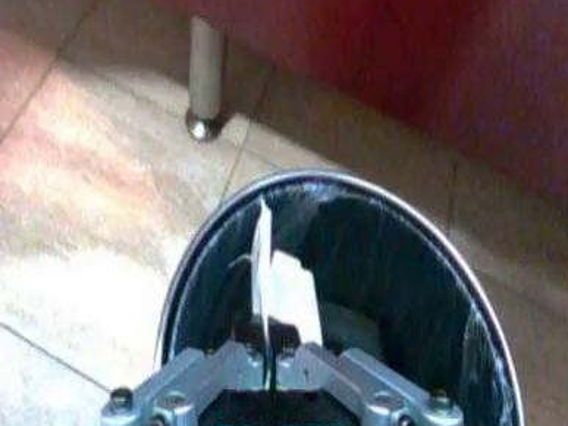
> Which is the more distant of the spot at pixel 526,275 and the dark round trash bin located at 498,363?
The spot at pixel 526,275.
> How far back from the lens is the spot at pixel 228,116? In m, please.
0.671 m.
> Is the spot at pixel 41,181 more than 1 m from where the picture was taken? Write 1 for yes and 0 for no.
0
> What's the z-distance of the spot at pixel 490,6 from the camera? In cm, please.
38.4 cm.
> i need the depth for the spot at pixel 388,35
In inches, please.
16.9 in.
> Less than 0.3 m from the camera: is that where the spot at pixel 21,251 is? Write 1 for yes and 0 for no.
0
